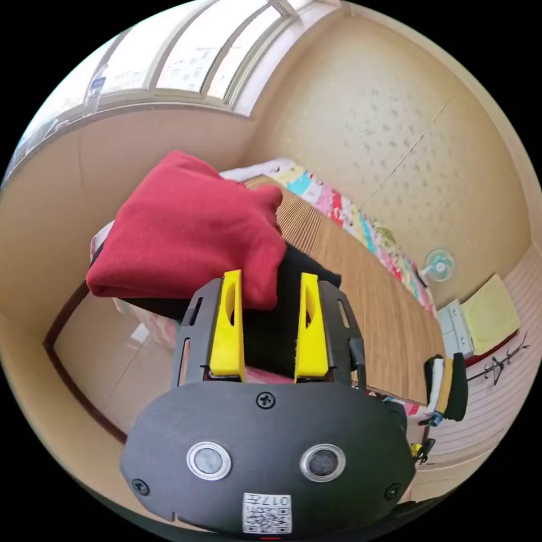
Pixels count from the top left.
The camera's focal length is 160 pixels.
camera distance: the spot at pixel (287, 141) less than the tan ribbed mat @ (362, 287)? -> No.
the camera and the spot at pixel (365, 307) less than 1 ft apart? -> No.
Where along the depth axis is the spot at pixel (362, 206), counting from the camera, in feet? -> 6.7
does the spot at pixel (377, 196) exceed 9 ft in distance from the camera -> No.
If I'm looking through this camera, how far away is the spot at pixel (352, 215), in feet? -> 5.7
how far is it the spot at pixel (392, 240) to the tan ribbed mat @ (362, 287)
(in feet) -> 5.1
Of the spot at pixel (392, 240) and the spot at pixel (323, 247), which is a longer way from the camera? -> spot at pixel (392, 240)
